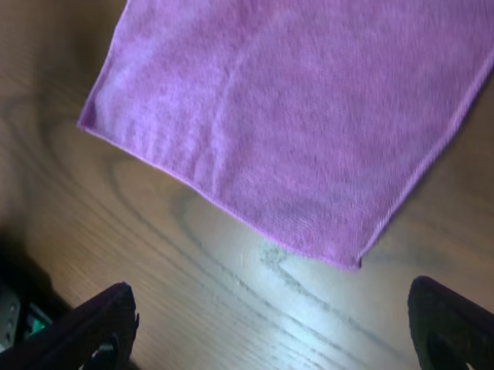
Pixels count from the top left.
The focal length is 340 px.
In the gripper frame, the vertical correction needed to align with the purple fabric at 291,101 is 1 inch up.
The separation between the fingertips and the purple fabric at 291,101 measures 6 inches.
